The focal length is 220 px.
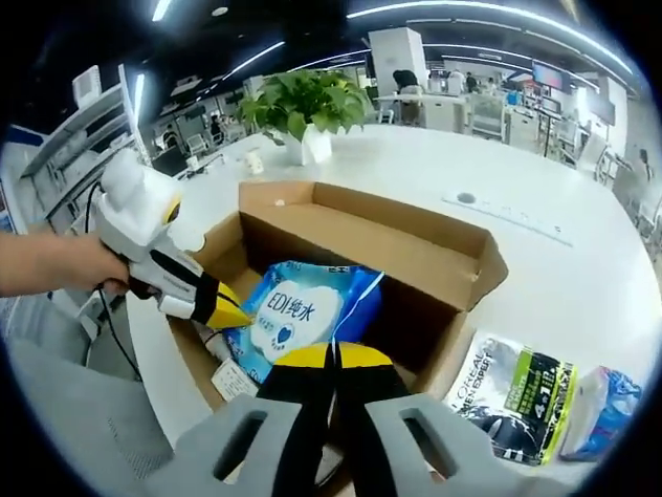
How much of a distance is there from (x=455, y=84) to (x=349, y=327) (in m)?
5.706

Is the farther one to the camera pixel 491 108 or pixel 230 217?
pixel 491 108

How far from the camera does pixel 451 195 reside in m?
0.383

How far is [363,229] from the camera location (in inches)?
11.35

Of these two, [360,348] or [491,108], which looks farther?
[491,108]

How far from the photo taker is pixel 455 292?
14.5 centimetres

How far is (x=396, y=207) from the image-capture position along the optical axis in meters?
0.300

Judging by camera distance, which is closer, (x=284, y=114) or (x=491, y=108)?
(x=284, y=114)

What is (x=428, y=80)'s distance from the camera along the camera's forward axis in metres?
3.807

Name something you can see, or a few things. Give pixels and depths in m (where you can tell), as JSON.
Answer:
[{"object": "open cardboard shoe box", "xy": [415, 245], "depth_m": 0.249}, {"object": "blue packet", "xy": [601, 412]}, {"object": "potted plant", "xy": [305, 104], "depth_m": 0.477}, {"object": "blue wet wipes pack", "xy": [301, 314], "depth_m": 0.154}]

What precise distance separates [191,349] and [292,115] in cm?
50.1

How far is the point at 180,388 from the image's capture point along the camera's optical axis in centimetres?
18.4

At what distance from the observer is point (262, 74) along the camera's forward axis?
4.704 metres

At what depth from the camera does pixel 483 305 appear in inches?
8.09

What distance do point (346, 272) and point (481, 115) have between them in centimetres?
305.8

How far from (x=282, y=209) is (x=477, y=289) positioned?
0.901ft

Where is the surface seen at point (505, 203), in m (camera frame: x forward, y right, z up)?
(0.334, 0.349, 0.088)

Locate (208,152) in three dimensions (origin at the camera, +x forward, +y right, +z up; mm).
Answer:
(4797, -3227, 2525)
